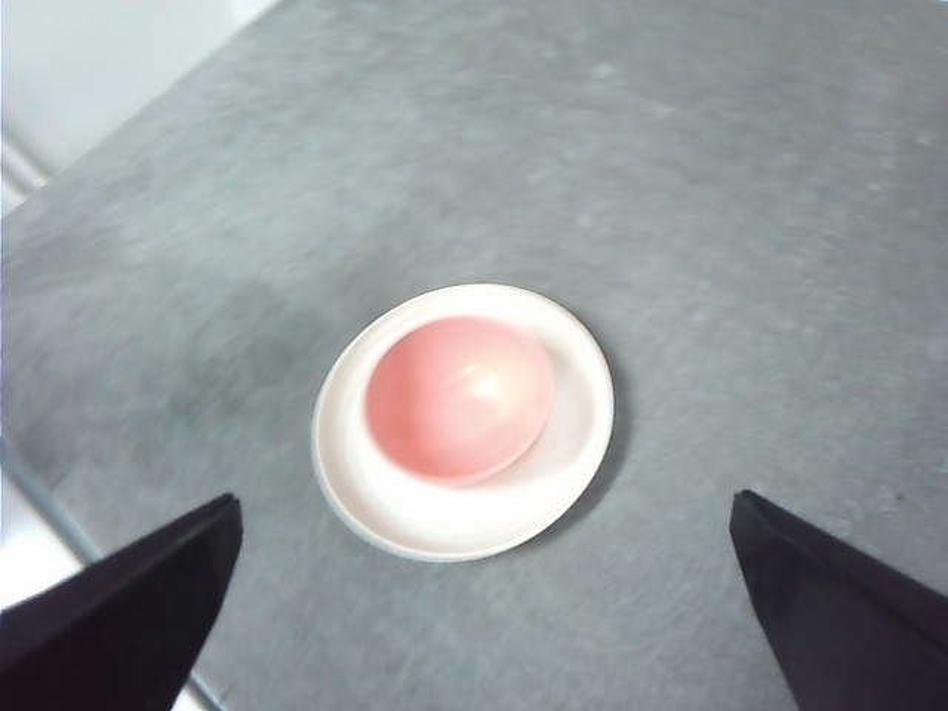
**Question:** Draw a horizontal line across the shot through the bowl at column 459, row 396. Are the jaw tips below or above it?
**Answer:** below

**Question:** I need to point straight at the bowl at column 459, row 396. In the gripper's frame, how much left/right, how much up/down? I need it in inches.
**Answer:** left by 1 in and down by 5 in

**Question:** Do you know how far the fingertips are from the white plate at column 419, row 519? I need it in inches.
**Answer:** roughly 12 in

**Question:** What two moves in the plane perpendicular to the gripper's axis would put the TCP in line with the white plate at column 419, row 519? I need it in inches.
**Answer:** left by 2 in and down by 7 in

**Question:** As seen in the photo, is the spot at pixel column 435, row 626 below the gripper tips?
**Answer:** yes

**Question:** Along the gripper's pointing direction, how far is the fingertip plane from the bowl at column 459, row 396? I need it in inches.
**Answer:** roughly 12 in

